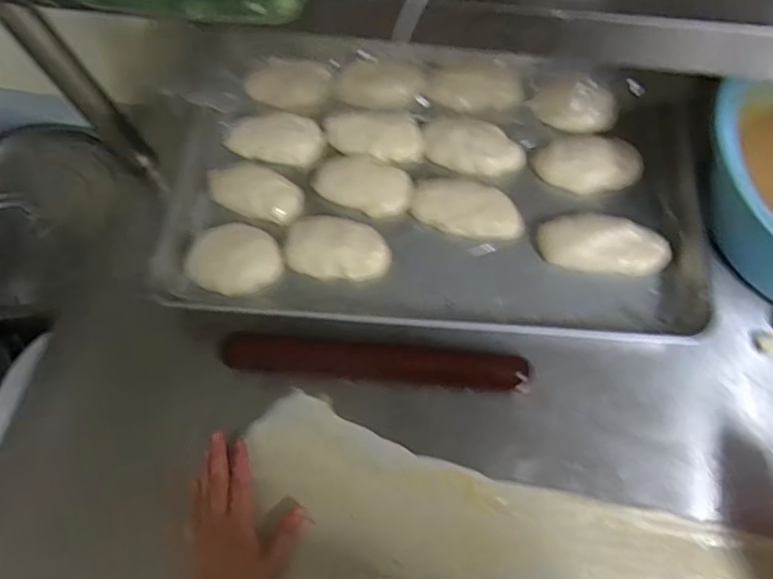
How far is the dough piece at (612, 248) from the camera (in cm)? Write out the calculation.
Edge pixels: (536, 238), (671, 249)
Actual size ~ 15.2 cm
Size in pixels = sqrt((671 - 536)**2 + (249 - 238)**2) = 135 px
Focal length ~ 530 px
Distance from the camera = focal length * actual size / size in pixels = 530 * 15.2 / 135 = 59.7 cm
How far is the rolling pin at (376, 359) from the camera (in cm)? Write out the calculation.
Edge pixels: (220, 349), (530, 374)
Actual size ~ 33.2 cm
Size in pixels = sqrt((530 - 220)**2 + (374 - 349)**2) = 311 px
Distance from the camera = focal length * actual size / size in pixels = 530 * 33.2 / 311 = 56.6 cm
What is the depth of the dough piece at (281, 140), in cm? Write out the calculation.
Edge pixels: (227, 129), (326, 146)
Actual size ~ 13.1 cm
Size in pixels = sqrt((326 - 227)**2 + (146 - 129)**2) = 100 px
Distance from the camera = focal length * actual size / size in pixels = 530 * 13.1 / 100 = 69.4 cm
